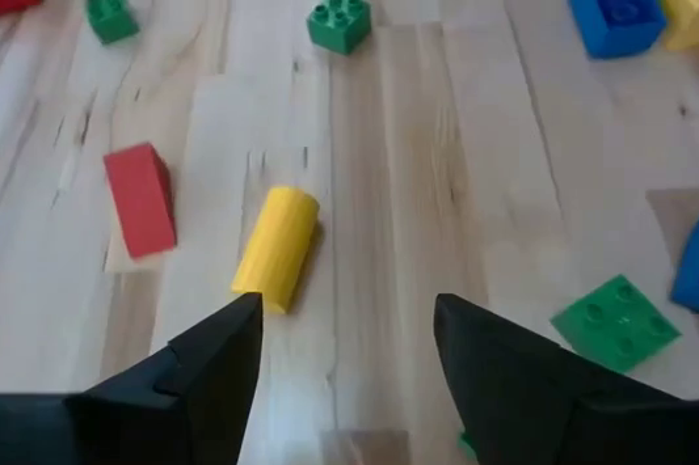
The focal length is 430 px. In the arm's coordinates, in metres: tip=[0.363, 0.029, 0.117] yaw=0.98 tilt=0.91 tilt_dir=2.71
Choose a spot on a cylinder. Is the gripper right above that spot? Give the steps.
Cylinder: pixel (277, 246)
Where the gripper would land: (382, 396)
Error right in the picture: about -0.044 m
Error up in the picture: about 0.066 m
Picture right, in the arm's axes = (cos(yaw), sin(yaw)) = (cos(0.98), sin(0.98)) = (0.557, 0.830)
Picture up, in the arm's axes = (-sin(yaw), cos(yaw)) = (-0.830, 0.557)
Move = error right * picture right + error up * picture up = -0.044 * (0.557, 0.830) + 0.066 * (-0.830, 0.557) = (-0.079, 0.000) m
New position = tip + move = (0.363, 0.029) + (-0.079, 0.000) = (0.284, 0.029) m
Length of the move = sqrt((-0.079)^2 + 0.000^2) = 0.079 m
Lined up (within 0.02 m)? 0.079 >= 0.02, so no
